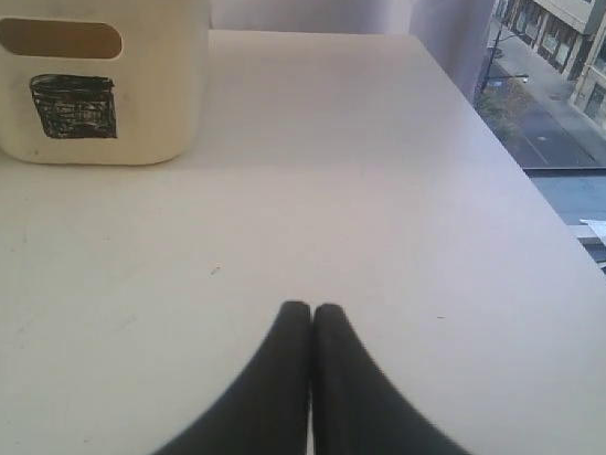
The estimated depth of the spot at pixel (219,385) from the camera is 27.6 centimetres.
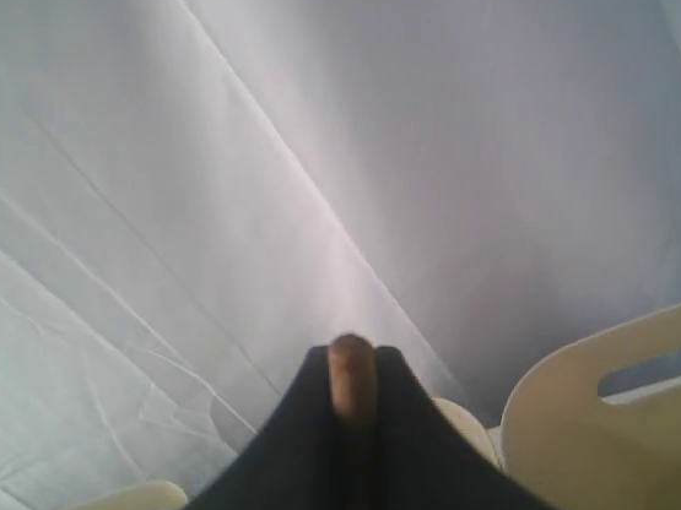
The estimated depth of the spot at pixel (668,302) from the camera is 46.4 centimetres.
